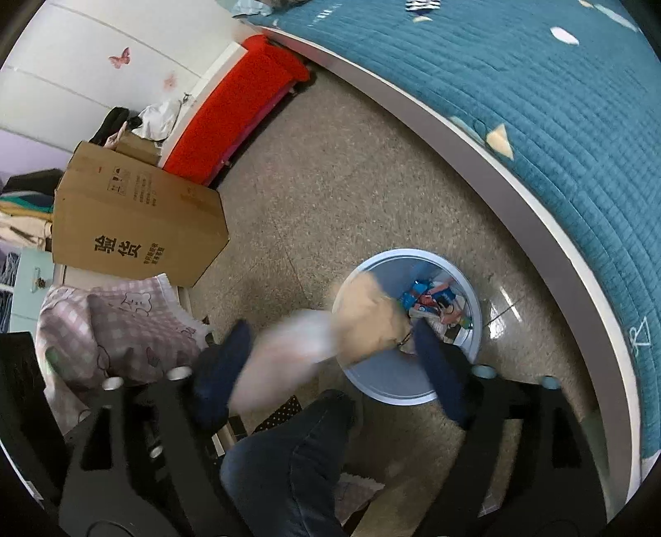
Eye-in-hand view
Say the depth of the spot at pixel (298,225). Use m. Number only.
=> 0.880
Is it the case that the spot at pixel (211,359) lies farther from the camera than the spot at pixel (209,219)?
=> nope
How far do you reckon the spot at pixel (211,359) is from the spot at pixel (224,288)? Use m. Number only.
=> 1.092
